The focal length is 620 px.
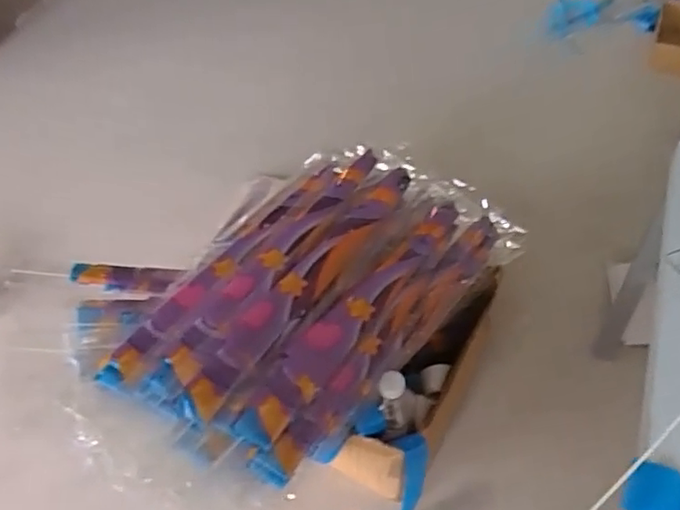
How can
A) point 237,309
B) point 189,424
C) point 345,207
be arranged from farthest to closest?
1. point 345,207
2. point 237,309
3. point 189,424

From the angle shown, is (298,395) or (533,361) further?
(533,361)

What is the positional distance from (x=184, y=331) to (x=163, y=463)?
0.15 meters

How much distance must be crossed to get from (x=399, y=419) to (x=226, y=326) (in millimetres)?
263

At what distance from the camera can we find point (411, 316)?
0.83 metres

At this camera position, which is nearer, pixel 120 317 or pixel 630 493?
pixel 630 493

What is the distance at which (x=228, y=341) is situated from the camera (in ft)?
2.34

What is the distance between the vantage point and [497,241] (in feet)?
3.35

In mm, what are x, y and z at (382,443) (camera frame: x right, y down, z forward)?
(54, 240, 776)

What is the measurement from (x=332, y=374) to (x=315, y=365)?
2.2cm

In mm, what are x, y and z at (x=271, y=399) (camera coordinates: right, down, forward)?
(-74, 157, 669)

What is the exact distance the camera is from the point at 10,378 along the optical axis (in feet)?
2.39

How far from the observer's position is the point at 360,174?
3.072 ft

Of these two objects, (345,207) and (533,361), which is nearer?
(345,207)

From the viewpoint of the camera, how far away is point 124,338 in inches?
30.68

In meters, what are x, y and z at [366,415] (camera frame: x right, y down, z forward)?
(0.034, 0.204, 0.780)

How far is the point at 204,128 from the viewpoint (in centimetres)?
181.7

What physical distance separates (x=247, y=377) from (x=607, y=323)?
678 mm

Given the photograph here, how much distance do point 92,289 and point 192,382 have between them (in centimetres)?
24.8

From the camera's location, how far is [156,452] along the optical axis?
0.66 metres

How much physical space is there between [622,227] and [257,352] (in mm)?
837

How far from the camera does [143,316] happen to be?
786 mm

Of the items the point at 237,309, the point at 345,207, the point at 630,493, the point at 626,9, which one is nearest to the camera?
the point at 630,493
